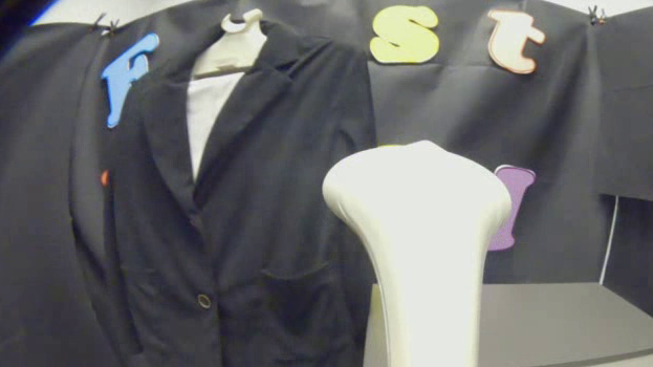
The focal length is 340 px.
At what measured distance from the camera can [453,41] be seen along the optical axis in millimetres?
860

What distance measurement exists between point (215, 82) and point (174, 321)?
400 millimetres

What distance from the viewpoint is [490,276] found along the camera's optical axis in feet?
2.98

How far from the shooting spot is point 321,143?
1.507 ft

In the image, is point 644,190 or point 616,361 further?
point 644,190

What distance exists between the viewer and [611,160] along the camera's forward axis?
74.8cm

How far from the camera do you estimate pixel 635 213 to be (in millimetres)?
695

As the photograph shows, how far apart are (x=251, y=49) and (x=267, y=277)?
391 millimetres

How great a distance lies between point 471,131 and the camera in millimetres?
861

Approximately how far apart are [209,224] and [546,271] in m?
0.95

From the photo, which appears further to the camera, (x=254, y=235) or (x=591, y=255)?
(x=591, y=255)

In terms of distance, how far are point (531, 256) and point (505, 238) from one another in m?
0.11

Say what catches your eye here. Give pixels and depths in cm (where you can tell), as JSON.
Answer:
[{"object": "grey cabinet", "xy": [566, 354], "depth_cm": 32.0}, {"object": "dark jacket", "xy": [241, 250], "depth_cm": 45.0}, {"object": "hanger", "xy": [236, 40]}, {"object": "steamer", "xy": [421, 301], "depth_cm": 11.2}]

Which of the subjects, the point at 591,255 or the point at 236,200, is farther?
the point at 591,255

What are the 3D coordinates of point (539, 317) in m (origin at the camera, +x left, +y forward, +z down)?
(-0.348, 0.445, 0.245)

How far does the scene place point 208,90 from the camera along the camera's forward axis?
48.6 centimetres

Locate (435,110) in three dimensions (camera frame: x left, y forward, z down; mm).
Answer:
(-267, 864, -230)

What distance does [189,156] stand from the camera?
0.47 m
